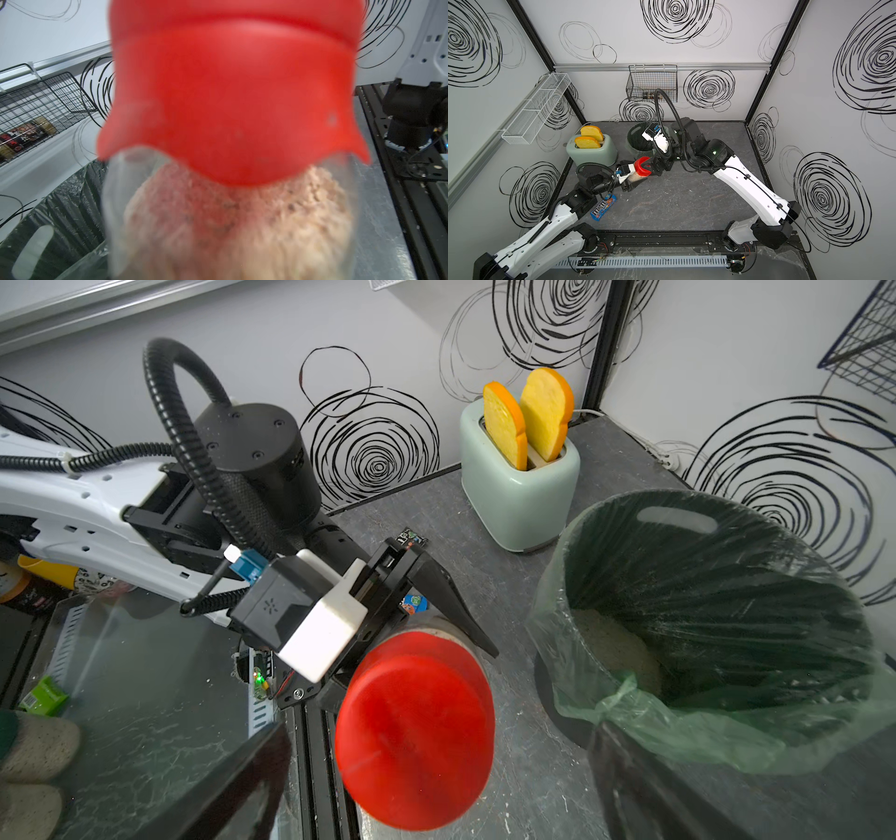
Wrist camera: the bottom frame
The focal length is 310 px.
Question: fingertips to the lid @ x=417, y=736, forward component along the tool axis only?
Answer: 0.2 in.

